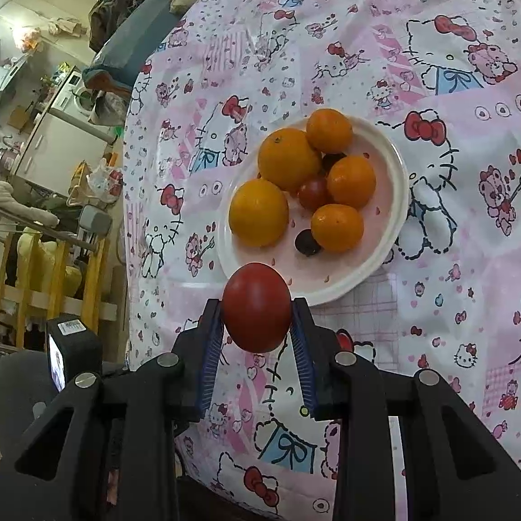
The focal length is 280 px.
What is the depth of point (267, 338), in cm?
11.2
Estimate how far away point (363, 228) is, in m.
0.212
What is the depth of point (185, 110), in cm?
44.6
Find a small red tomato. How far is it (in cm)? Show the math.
Location: (256, 295)
Edges: (256, 262), (256, 353)
Size in the image = 353 − 262 = 91 px
Actual size ≈ 4.0 cm
Depth = focal length × actual size ÷ size in the image = 280 × 4.0 ÷ 91 = 12.3 cm
